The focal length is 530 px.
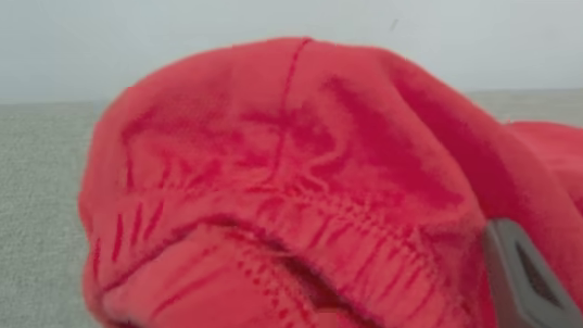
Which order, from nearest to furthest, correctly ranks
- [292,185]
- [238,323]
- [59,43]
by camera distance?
[238,323], [292,185], [59,43]

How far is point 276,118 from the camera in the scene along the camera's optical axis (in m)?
0.110

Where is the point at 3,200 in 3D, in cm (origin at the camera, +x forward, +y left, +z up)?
(26.1, 13.0, -1.8)

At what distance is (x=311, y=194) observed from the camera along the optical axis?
10.5 cm

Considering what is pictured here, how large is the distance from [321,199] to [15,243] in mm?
182

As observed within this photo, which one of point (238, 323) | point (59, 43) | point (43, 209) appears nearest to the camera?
point (238, 323)

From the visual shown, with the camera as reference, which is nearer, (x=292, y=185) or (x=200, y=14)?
(x=292, y=185)

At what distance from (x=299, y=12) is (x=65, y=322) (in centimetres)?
36.5

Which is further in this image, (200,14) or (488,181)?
(200,14)

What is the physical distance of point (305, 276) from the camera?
0.097 metres

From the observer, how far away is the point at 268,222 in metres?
0.099

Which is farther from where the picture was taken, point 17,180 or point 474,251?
point 17,180

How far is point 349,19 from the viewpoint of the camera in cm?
50.9

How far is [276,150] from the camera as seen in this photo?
0.110 metres

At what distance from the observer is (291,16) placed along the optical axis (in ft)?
1.642

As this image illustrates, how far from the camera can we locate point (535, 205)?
11.2 centimetres

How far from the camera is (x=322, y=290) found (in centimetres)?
9.6

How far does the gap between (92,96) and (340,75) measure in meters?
0.445

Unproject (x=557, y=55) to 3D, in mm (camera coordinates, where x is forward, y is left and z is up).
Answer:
(565, -293, 121)

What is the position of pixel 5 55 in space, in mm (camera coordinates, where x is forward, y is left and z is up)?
(483, 233, 87)

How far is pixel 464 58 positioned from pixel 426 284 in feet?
1.634

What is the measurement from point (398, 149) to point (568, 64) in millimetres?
560

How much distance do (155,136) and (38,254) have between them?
14.8 cm
